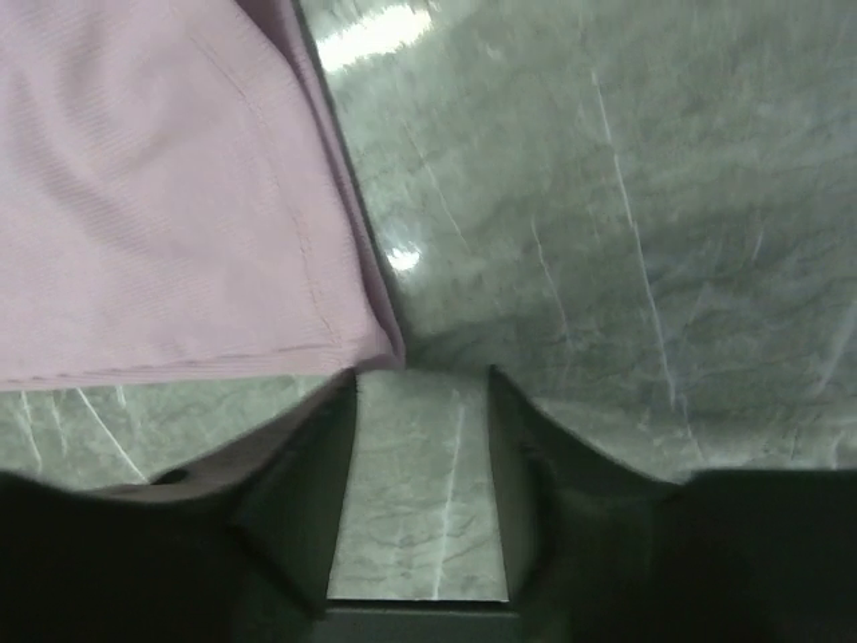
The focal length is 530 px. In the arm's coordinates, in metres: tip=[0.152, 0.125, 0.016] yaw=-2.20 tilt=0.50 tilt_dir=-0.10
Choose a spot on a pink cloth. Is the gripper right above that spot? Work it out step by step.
Pink cloth: at (182, 233)
Going straight down, the gripper lands at: (430, 366)
Gap right in the picture: about -0.077 m
Gap up in the picture: about 0.036 m
Picture right, in the arm's axes = (cos(yaw), sin(yaw)) = (cos(-2.20), sin(-2.20)) = (-0.589, -0.808)
Picture up, in the arm's axes = (-sin(yaw), cos(yaw)) = (0.808, -0.589)
Move = gap right * picture right + gap up * picture up = -0.077 * (-0.589, -0.808) + 0.036 * (0.808, -0.589) = (0.074, 0.041) m
Target = tip + move = (0.152, 0.125) + (0.074, 0.041) = (0.226, 0.166) m
Distance to move = sqrt(0.074^2 + 0.041^2) = 0.085 m
Lined up (within 0.02 m)? 0.085 >= 0.02, so no
